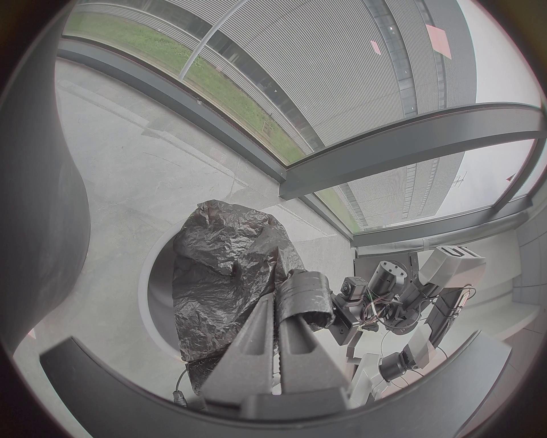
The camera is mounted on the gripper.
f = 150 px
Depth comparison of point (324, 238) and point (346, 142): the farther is point (324, 238).
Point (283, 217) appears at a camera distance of 70.8 cm.
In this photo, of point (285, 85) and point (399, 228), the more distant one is point (399, 228).
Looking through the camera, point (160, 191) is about 31.9 cm away.
